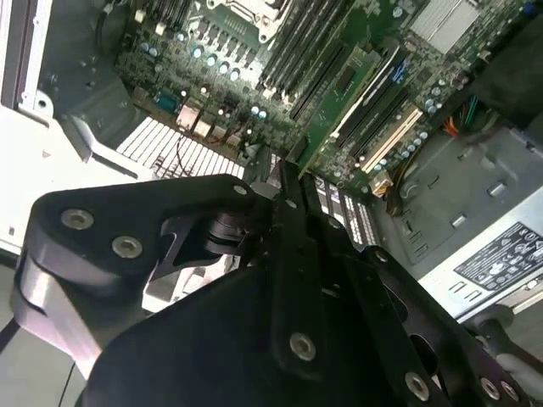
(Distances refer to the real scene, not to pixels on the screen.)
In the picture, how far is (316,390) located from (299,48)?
0.322m

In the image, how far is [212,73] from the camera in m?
0.345

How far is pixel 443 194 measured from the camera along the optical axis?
1.041 ft

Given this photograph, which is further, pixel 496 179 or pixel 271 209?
pixel 496 179

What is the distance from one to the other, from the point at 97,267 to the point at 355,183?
1.228 ft

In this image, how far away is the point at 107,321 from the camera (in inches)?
2.59

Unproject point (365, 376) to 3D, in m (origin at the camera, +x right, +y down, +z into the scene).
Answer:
(0.020, 0.037, 0.070)

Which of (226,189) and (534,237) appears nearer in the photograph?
(226,189)

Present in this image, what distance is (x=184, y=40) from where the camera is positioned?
326 millimetres

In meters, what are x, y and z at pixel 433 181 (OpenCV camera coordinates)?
(0.165, -0.021, 0.337)

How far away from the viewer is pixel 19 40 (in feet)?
0.633

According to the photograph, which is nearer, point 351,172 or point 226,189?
point 226,189

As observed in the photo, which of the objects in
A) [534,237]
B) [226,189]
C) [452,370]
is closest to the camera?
[452,370]

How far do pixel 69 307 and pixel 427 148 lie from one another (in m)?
0.377

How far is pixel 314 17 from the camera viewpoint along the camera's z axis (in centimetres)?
30.7

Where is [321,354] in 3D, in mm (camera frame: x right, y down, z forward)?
(10, 29, 64)

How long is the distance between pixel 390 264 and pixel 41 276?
102 millimetres

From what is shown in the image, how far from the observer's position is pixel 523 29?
29.8cm

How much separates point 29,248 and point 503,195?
0.299 metres

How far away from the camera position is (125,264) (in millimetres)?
68

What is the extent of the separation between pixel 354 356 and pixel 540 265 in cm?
28.6

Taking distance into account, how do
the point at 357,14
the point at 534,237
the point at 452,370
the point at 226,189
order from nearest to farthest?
the point at 452,370 → the point at 226,189 → the point at 534,237 → the point at 357,14

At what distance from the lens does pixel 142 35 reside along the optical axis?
12.89 inches
